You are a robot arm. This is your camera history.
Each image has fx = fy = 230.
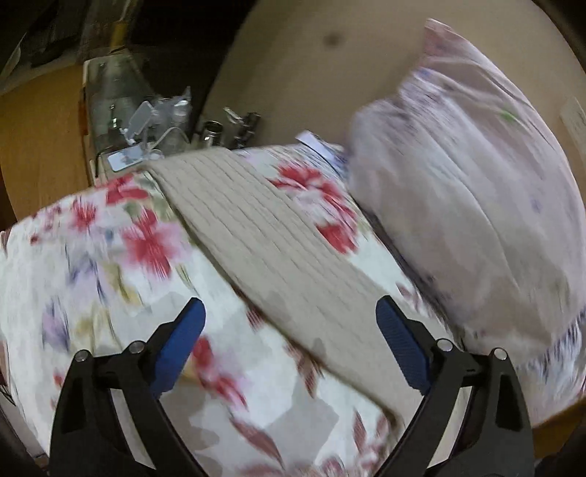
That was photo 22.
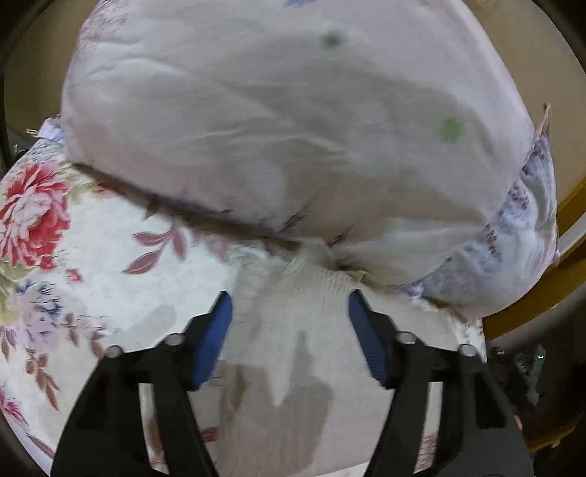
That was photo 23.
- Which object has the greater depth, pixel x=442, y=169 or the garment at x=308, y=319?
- the garment at x=308, y=319
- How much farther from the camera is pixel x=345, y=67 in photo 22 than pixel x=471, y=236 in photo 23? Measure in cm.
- 19.4 centimetres
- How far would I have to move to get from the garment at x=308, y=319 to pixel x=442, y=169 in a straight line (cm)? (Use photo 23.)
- approx. 18.1 centimetres
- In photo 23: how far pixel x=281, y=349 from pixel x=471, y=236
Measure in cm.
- approx. 23.9 centimetres
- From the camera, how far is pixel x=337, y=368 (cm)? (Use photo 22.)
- approx. 14.8 centimetres
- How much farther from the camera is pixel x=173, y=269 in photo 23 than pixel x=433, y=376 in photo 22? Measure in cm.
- 10.8 centimetres
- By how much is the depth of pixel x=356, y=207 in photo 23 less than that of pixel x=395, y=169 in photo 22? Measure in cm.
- 4.4 centimetres
